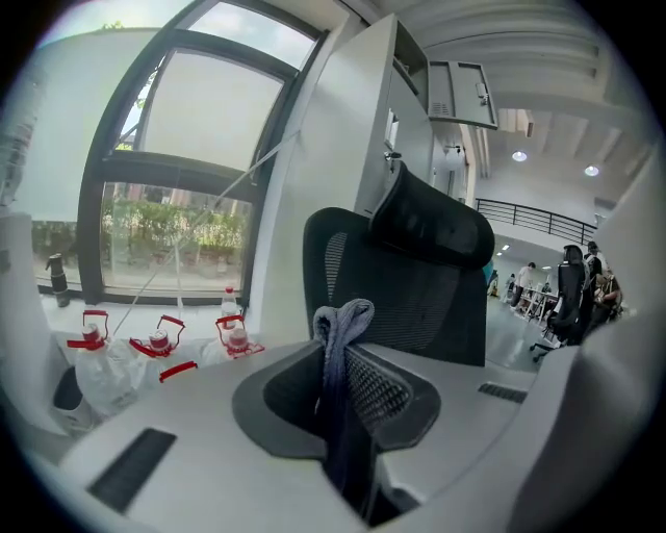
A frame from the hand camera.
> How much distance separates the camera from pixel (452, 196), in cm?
70.6
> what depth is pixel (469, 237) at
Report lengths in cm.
30.9
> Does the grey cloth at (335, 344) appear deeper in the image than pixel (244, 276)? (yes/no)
no
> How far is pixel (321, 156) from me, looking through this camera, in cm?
39.1
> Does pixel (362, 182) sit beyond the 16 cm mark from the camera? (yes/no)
yes
